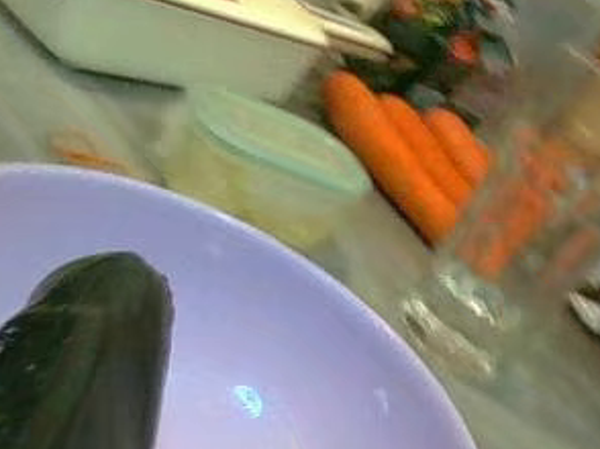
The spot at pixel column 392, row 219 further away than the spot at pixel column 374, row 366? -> Yep.
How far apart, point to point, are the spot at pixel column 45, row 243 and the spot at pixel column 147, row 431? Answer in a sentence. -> The vector from the spot at pixel column 45, row 243 to the spot at pixel column 147, row 431 has a length of 12 cm.
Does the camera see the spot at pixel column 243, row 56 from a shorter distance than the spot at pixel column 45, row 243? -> Nope.
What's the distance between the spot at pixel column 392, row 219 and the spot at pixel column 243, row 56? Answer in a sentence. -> From the spot at pixel column 392, row 219 to the spot at pixel column 243, row 56 it is 13 cm.
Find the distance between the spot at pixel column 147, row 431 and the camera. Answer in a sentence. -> The spot at pixel column 147, row 431 lies at roughly 9 cm from the camera.
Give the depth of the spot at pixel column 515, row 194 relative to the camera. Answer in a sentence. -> The photo places the spot at pixel column 515, row 194 at a depth of 36 cm.
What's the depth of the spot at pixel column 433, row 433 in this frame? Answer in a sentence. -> The spot at pixel column 433, row 433 lies at roughly 20 cm from the camera.
